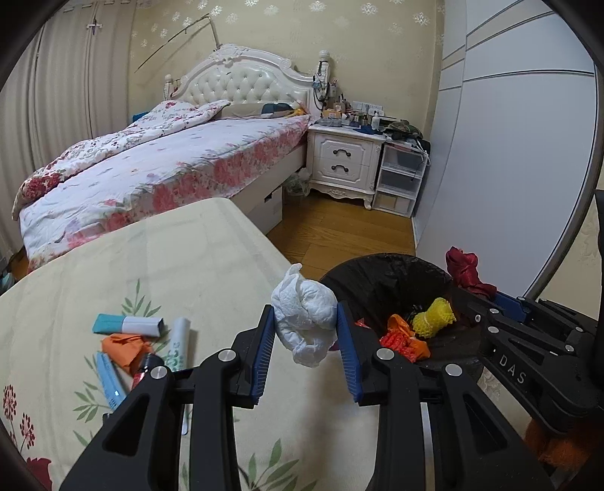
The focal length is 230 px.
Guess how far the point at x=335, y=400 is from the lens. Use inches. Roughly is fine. The point at x=335, y=400 sits 5 inches from the camera.
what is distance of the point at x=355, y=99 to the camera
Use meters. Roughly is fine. From where the picture was taken, the point at x=355, y=99 is about 1.56 meters away.
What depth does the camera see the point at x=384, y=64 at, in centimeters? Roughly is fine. The camera is separated from the point at x=384, y=64 by 131 centimeters.
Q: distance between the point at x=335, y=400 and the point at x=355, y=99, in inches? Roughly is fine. The distance of the point at x=335, y=400 from the point at x=355, y=99 is about 79 inches.
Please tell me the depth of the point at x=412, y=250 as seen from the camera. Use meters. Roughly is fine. The point at x=412, y=250 is at a depth of 1.33 meters.
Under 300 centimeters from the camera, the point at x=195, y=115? yes
